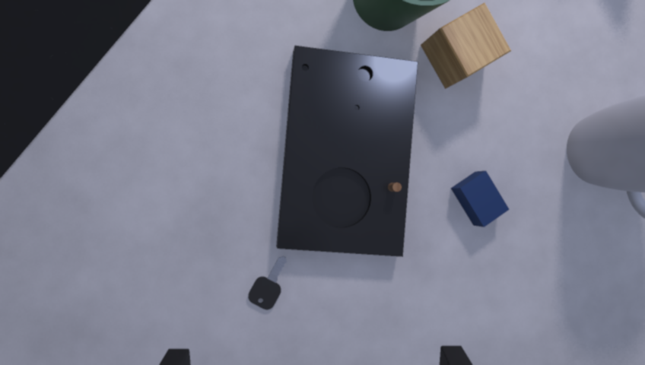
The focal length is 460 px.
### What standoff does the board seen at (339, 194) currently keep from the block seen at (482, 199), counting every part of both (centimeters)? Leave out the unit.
4.3

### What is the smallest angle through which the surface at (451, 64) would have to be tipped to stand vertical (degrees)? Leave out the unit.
0

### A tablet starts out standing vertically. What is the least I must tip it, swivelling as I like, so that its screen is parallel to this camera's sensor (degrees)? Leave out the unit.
81

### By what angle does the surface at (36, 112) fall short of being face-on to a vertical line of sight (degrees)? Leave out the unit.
0

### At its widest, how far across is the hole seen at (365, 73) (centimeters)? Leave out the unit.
1.3

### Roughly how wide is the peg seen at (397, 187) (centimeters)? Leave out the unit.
0.7

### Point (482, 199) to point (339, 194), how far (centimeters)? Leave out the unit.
11.8

